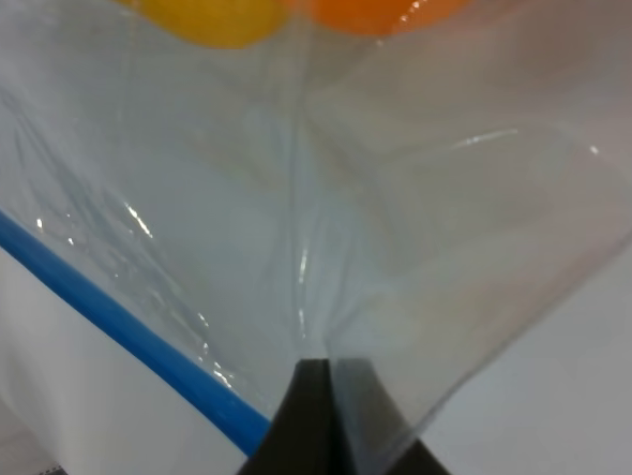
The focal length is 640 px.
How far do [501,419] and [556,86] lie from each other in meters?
0.08

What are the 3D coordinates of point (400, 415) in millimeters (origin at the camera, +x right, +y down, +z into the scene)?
(26, 56, 204)

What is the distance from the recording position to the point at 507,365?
0.556 ft

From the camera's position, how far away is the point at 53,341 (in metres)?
0.44

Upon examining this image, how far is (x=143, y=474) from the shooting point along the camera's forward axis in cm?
37.0

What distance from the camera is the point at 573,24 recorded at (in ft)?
0.47

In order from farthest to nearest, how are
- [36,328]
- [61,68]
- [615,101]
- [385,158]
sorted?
[36,328] → [61,68] → [385,158] → [615,101]

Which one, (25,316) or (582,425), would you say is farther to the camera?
(25,316)

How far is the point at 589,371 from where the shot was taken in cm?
14.8

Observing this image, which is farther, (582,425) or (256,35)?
(256,35)

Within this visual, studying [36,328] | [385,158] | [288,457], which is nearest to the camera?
[288,457]

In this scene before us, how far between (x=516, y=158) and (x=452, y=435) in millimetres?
81

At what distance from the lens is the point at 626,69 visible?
13.4 centimetres

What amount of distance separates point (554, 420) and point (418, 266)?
0.194 feet

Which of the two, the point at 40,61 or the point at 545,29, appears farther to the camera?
the point at 40,61

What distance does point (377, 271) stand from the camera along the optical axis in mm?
210

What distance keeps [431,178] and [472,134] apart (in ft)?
0.07

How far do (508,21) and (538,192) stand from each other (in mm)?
41

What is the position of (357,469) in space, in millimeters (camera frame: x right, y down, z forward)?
(5, 30, 83)

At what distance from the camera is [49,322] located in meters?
0.43

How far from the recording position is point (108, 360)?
373 millimetres

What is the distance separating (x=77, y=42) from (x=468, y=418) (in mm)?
260

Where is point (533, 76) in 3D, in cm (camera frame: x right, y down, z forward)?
(5.1, -3.7, 15.2)
